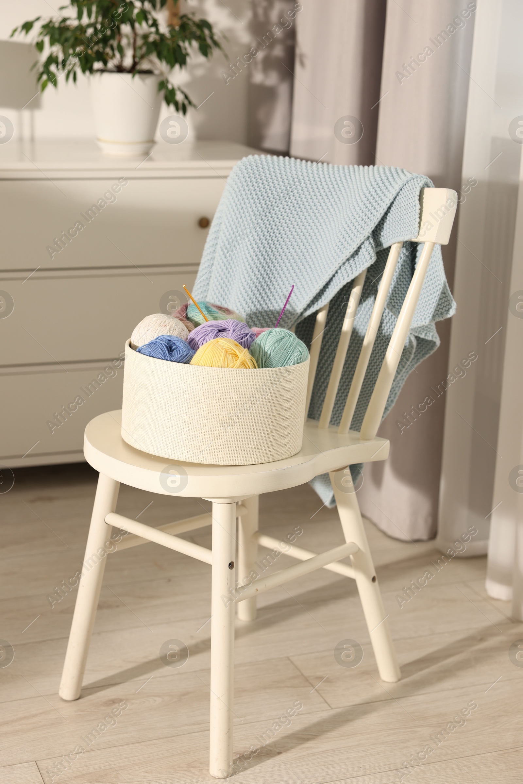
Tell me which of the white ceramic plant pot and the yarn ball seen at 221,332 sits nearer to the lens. the yarn ball
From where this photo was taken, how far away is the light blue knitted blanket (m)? around 2.13m
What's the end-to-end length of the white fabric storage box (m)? around 0.27m
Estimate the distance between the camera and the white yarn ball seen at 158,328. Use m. around 1.95m
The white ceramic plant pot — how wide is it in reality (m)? around 0.15m
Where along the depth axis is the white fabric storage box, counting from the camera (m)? around 1.85m
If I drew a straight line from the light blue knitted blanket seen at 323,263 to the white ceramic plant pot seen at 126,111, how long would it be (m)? around 0.97m
